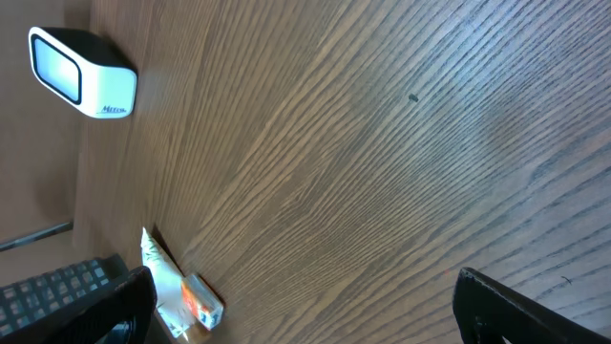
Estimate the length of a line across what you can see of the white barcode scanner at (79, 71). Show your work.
Physical span ≈ 10.1 cm
Edge pixels: (61, 98), (102, 40)
Span in pixels = √((102 − 61)² + (98 − 40)²) = 71 px
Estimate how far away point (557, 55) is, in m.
0.159
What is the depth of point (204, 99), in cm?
35.8
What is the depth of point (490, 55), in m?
0.177
